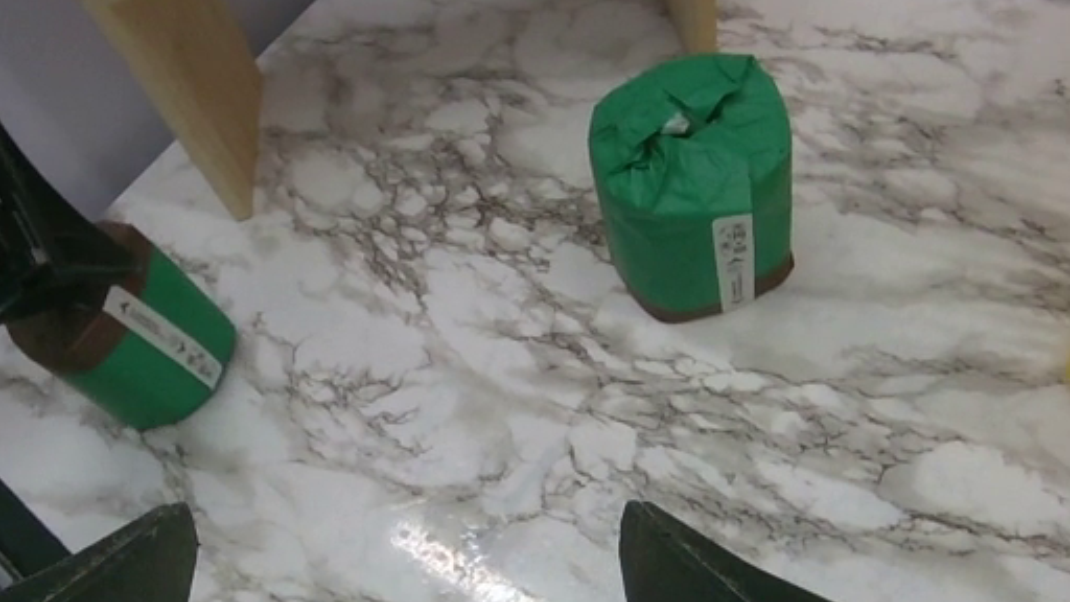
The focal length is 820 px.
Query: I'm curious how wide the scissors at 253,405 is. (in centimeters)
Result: I'd need a view that shows the scissors, and this one doesn't.
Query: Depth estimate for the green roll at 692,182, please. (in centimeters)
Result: The depth is 41.8 centimeters.
